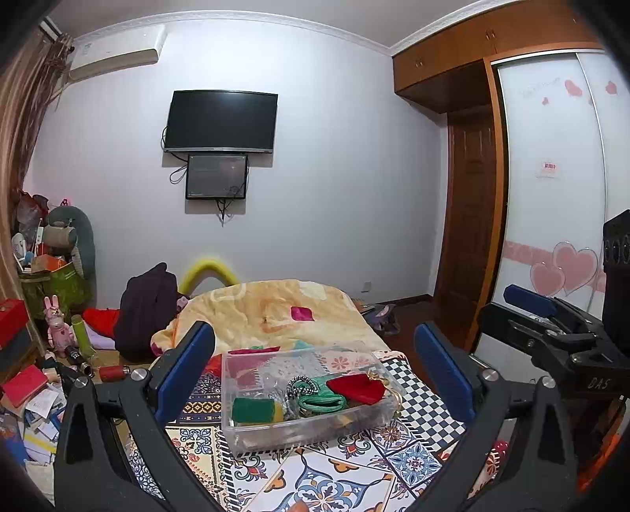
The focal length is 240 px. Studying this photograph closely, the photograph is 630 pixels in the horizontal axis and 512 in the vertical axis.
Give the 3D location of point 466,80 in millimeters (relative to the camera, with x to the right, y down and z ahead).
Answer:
(1152, -1331, 1218)

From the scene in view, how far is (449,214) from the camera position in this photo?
2148 mm

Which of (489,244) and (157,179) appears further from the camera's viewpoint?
(489,244)

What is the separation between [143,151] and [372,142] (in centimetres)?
172.8

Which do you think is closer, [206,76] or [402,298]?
[206,76]

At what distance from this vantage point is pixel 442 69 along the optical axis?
1223mm

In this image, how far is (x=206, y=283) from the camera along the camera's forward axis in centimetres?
154.5

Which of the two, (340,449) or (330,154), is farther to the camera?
(330,154)

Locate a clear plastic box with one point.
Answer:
(240, 437)

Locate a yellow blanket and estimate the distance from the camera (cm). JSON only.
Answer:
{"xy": [272, 307], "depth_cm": 87.5}

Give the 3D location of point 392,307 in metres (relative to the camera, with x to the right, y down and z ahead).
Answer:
(0.569, 0.387, 1.695)

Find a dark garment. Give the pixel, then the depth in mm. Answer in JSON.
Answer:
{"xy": [146, 303], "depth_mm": 737}

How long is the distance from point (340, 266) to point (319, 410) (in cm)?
168.5

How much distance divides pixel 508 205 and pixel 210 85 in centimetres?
204.3

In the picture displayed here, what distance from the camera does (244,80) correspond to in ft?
4.35

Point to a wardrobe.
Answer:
(551, 177)

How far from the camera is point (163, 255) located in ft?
4.59

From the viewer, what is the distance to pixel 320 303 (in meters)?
0.97

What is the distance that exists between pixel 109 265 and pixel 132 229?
32.5 centimetres

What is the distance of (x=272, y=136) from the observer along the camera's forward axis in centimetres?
144.5

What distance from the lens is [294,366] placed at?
0.40 meters

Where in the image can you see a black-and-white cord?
(301, 384)

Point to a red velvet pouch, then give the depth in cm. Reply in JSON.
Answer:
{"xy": [356, 388], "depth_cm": 30.0}
